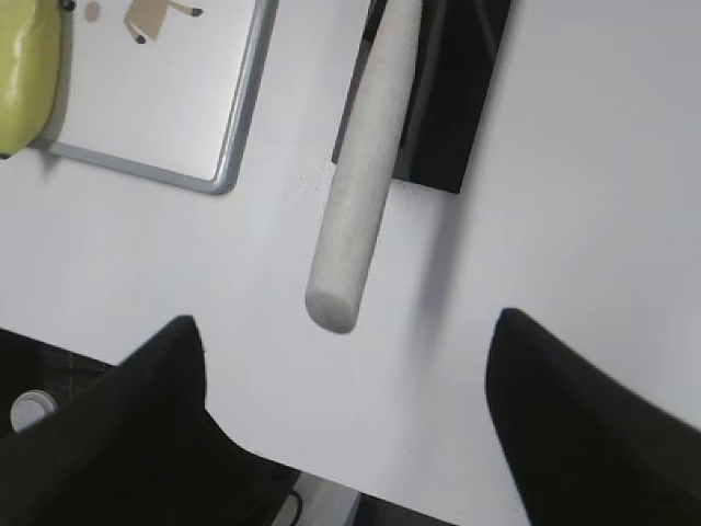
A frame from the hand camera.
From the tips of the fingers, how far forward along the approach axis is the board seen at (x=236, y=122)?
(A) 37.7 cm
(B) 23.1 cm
B
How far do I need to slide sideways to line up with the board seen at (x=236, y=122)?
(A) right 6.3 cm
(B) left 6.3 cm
B
